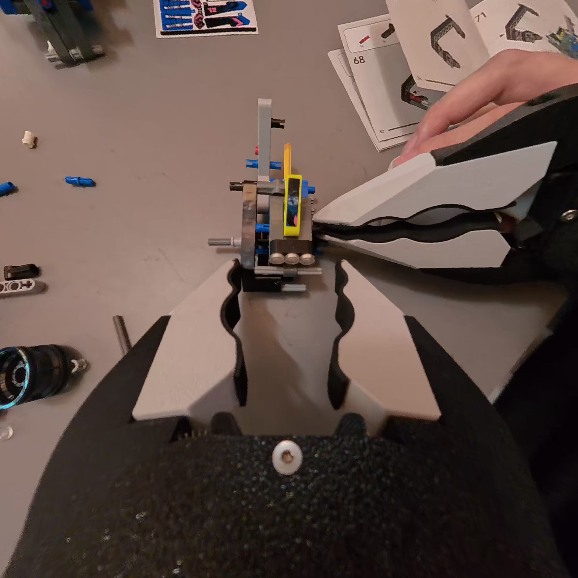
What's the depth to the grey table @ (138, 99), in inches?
7.5 in.
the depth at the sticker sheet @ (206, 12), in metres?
0.213 m.
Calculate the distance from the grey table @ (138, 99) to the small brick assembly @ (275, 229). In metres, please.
0.168 m.
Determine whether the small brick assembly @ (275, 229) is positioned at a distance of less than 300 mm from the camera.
Yes.
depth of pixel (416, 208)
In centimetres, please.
12.0 cm.
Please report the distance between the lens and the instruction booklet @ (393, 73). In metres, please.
0.209 m.
